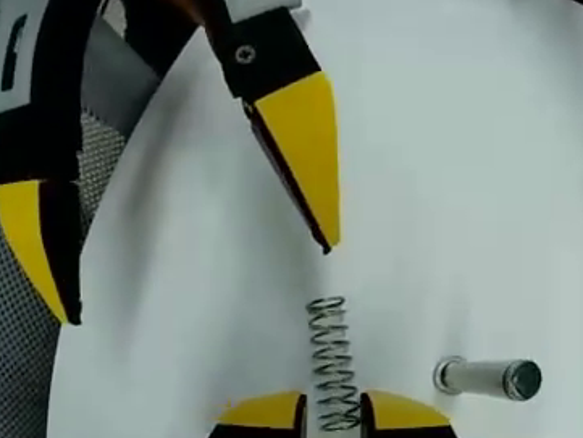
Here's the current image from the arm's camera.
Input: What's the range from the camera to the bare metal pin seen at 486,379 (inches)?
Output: It's 3.1 in away.
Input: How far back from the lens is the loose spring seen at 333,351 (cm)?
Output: Roughly 12.5 cm from the viewpoint.
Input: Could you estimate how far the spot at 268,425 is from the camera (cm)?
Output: About 8.1 cm from the camera.
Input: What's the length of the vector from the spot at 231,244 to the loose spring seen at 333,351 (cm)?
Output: About 6.3 cm, straight-line.
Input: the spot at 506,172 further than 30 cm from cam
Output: no
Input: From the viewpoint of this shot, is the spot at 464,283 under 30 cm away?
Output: yes
